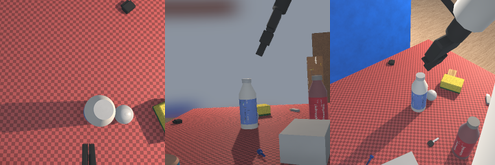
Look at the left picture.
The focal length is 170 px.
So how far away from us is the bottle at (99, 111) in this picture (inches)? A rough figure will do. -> 10
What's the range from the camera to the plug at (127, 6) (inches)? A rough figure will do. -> 17
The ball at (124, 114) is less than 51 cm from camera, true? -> Yes
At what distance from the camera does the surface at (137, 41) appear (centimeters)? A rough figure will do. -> 44
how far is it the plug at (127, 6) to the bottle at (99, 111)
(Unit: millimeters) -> 329
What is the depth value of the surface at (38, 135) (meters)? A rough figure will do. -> 0.39
